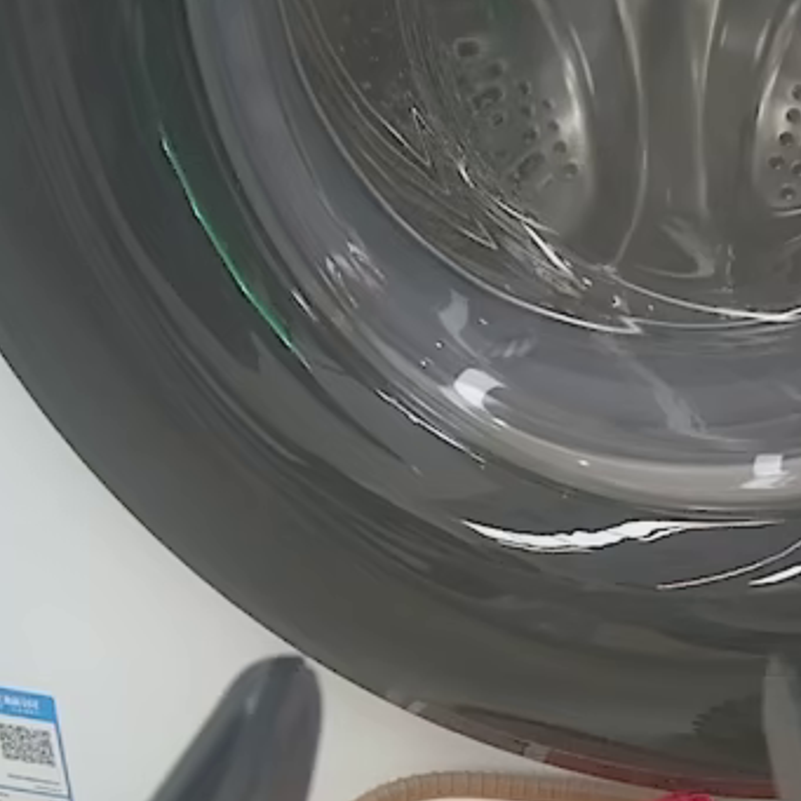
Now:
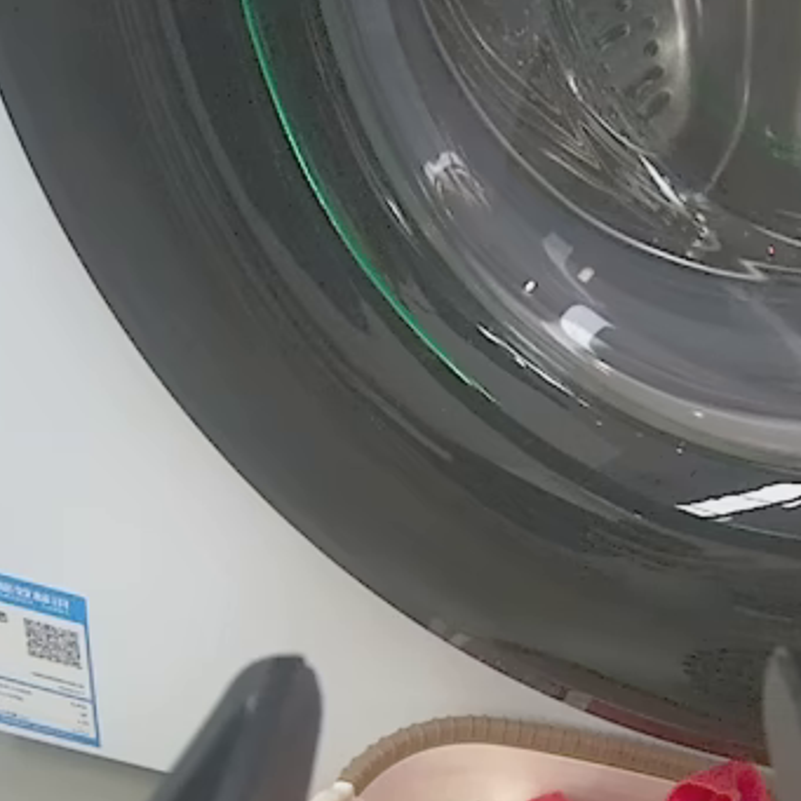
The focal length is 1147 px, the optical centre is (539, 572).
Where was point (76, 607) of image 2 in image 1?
[45, 706]
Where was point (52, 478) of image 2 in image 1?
[10, 582]
